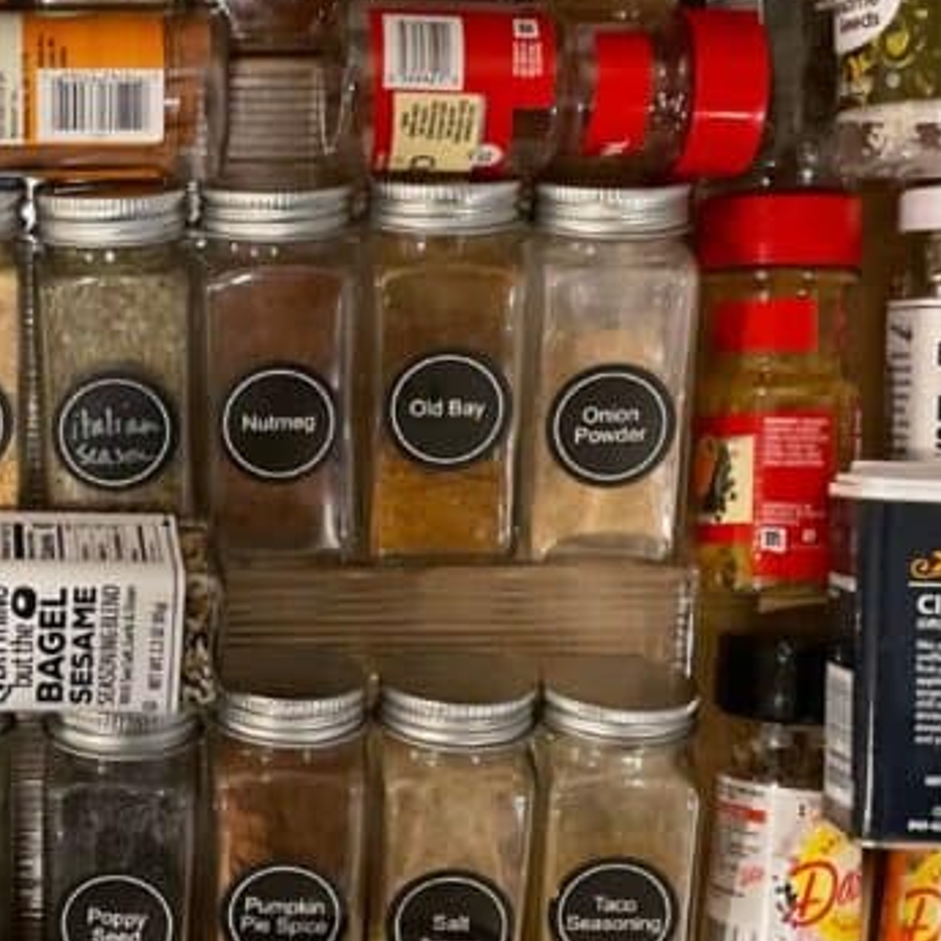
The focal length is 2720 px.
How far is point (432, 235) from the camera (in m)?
0.767
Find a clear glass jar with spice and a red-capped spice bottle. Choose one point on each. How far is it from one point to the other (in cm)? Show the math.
Clear glass jar with spice: at (617, 846), depth ≈ 78.3 cm
Red-capped spice bottle: at (552, 94), depth ≈ 71.8 cm
Gap in the image plane ≈ 21.0 cm
Depth gap = 78.3 - 71.8 = 6.5 cm
Straight-line distance = sqrt(gap in the image plane^2 + depth gap^2) = sqrt(21.0^2 + 6.5^2) = 22.0 cm
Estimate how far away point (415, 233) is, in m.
0.766
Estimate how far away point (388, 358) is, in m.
0.771
